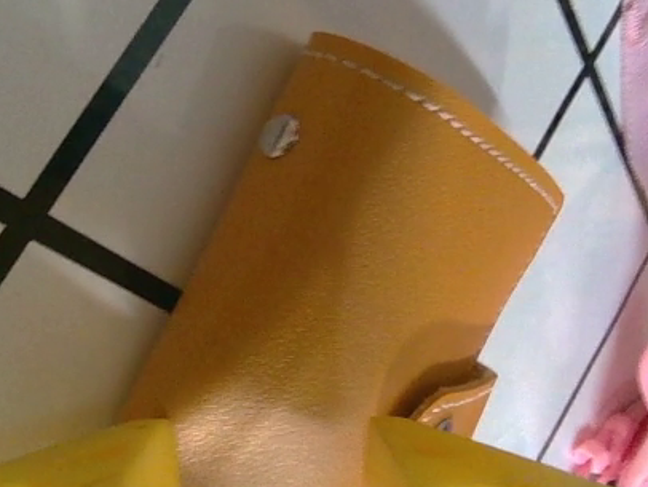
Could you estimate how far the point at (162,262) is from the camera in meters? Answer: 0.09
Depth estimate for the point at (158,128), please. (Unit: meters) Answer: 0.09
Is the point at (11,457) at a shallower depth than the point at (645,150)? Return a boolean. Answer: True
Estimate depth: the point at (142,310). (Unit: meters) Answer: 0.09
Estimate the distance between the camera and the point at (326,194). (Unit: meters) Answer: 0.09
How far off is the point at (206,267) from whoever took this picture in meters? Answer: 0.09
